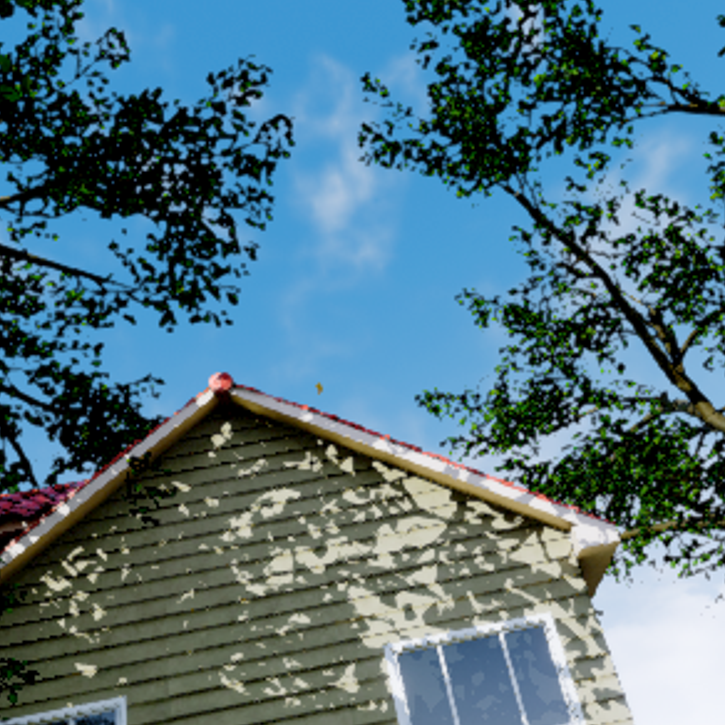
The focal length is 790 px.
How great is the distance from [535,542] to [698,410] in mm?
24823

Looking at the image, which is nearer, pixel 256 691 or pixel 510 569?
pixel 256 691

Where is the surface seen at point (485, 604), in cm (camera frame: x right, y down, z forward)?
(146, 292, 906)

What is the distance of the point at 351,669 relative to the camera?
8679 millimetres

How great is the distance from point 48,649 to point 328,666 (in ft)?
11.0

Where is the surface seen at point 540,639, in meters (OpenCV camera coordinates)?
(2.07, 3.26, 8.80)

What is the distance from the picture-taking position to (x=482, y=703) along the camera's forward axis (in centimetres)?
838

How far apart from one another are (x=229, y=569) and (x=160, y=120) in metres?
5.61

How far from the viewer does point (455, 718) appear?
827cm

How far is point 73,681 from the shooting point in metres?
8.81

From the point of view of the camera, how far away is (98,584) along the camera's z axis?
955 cm

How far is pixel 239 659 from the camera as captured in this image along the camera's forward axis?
8.83 metres

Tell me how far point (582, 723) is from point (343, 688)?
2658 millimetres

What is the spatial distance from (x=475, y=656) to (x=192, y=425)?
16.1ft

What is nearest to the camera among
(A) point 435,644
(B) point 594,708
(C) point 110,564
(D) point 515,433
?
(B) point 594,708

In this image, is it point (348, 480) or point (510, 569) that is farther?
point (348, 480)

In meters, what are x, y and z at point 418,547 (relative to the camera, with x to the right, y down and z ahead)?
(0.70, 2.35, 9.59)

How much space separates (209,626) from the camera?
9126 mm

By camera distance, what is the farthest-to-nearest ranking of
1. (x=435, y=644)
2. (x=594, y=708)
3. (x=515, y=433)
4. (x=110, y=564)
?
(x=515, y=433), (x=110, y=564), (x=435, y=644), (x=594, y=708)

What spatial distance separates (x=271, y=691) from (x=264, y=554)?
1719 millimetres

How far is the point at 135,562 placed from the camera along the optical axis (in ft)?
31.9

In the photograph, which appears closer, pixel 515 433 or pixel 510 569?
pixel 510 569

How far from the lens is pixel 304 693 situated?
8.54 m
